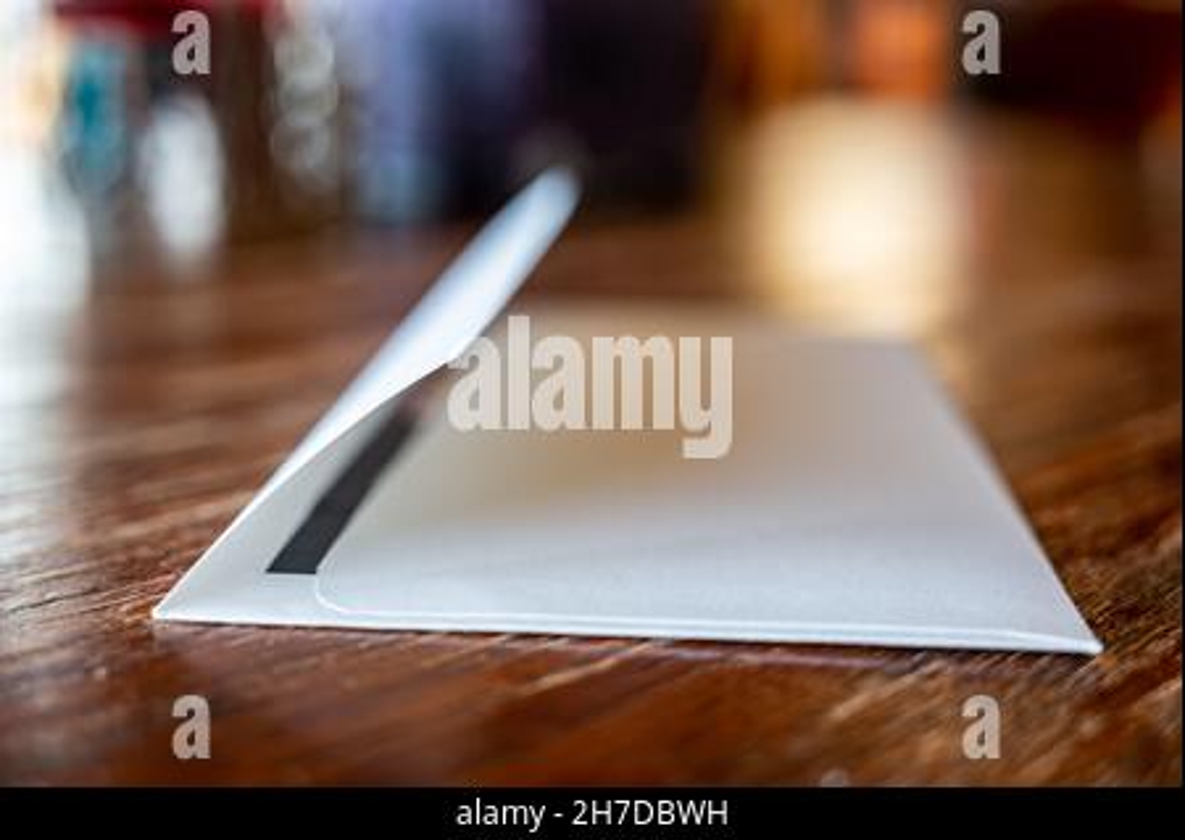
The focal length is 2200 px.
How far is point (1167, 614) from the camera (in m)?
0.333
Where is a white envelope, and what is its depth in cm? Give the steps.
Pixel: (628, 504)
Edges: (264, 488), (1023, 520)
Span in pixels = √((1023 - 264)² + (520 - 488)²) = 760 px
Actual span ≈ 12.3 cm
Depth = focal length · actual span / span in pixels = 2200 · 12.3 / 760 = 35.6 cm
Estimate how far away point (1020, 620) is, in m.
0.320
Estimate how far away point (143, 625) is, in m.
0.318
